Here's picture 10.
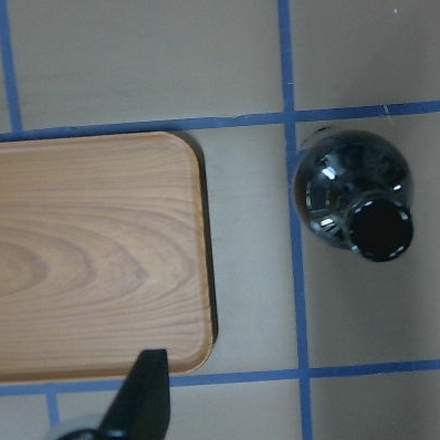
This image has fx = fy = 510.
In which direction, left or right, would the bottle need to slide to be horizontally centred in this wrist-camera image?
left
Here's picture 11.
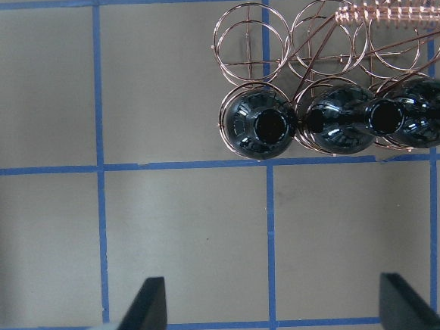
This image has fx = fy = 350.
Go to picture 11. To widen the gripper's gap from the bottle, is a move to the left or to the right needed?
left
